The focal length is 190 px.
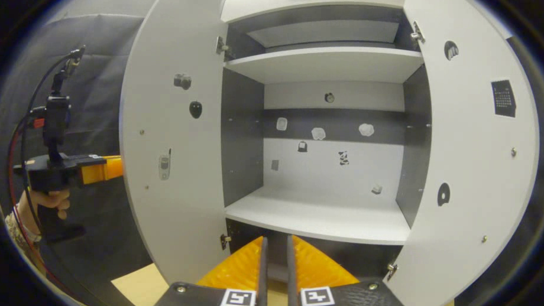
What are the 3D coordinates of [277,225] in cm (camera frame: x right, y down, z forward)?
(1.2, 18.9, 40.3)

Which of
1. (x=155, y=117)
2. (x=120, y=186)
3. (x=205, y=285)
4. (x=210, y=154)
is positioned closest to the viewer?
(x=205, y=285)

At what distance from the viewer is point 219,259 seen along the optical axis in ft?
1.378

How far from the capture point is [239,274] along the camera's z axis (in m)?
0.083

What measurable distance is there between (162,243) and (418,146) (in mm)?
585

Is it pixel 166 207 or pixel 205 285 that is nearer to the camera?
pixel 205 285

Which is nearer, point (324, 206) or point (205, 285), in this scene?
point (205, 285)

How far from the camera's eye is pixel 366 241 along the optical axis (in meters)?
0.324

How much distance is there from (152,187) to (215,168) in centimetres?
18.1

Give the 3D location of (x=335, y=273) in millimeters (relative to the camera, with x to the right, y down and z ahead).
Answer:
(34, 73, 77)

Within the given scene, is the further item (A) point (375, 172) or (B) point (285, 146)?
(B) point (285, 146)

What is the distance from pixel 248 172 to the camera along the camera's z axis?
1.999 ft

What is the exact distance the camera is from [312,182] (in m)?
0.662

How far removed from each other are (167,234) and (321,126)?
0.570m

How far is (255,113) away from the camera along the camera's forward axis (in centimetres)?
63.2

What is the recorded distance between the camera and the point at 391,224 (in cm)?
36.6

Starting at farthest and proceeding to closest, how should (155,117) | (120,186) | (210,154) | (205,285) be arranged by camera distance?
(120,186) > (210,154) > (155,117) > (205,285)

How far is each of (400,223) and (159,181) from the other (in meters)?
0.529

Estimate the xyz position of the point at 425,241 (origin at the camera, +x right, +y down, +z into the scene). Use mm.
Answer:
(253, 162, 201)

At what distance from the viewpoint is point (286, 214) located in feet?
1.544

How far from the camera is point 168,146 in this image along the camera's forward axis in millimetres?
283

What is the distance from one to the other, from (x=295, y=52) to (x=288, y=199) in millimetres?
475

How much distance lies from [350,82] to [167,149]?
0.582 m
